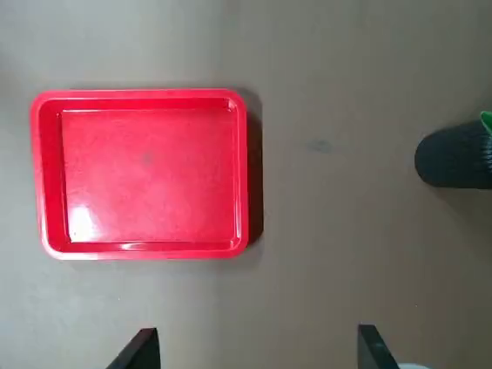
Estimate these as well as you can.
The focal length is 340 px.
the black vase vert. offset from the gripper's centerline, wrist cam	9.1cm up
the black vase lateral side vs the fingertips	right
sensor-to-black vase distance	42.5cm
